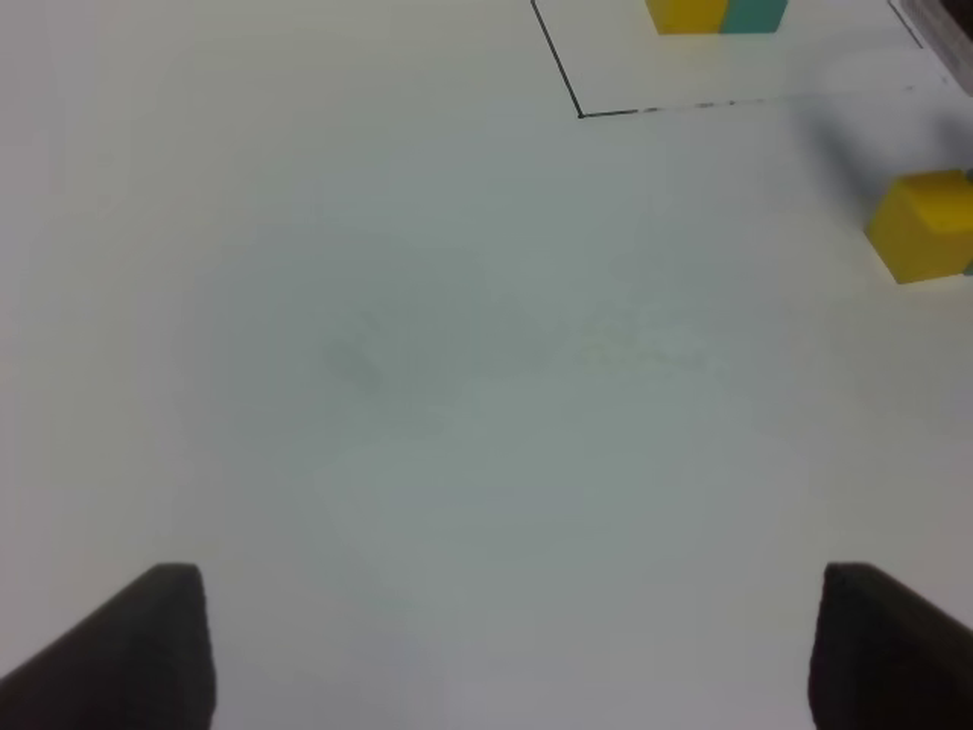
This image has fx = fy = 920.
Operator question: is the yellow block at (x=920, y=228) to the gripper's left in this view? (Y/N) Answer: N
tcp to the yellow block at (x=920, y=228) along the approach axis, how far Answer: about 32.8 cm
